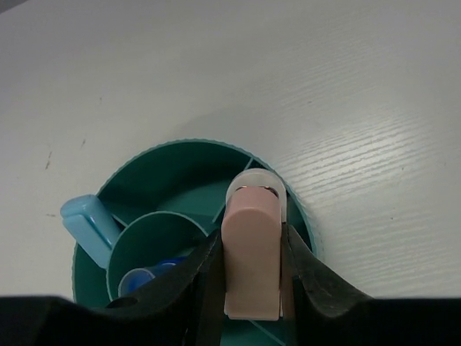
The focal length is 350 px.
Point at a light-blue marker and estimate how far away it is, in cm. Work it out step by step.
Location: (88, 225)
Edge pixels: (77, 242), (111, 215)
Apparent size = √((111 - 77)² + (242 - 215)²) = 43 px
Actual size ≈ 2.4 cm
Depth = focal length · actual size / apparent size = 350 · 2.4 / 43 = 19.5 cm
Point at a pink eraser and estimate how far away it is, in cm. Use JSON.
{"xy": [254, 256], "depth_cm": 13.6}
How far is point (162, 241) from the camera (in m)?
0.195
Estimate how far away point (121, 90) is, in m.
0.332
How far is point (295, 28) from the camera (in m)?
0.299
